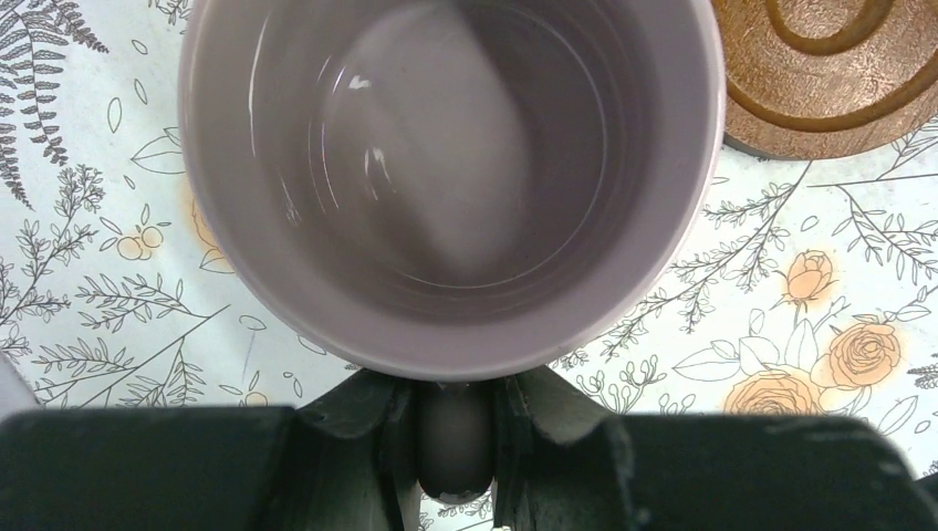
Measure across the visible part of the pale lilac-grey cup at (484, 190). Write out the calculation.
True span ≈ 9.1 cm
Endpoints: (195, 190), (704, 190)
Apparent span = 704 - 195 = 509 px
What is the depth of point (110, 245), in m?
0.183
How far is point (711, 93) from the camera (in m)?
0.080
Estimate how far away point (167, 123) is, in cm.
17.4
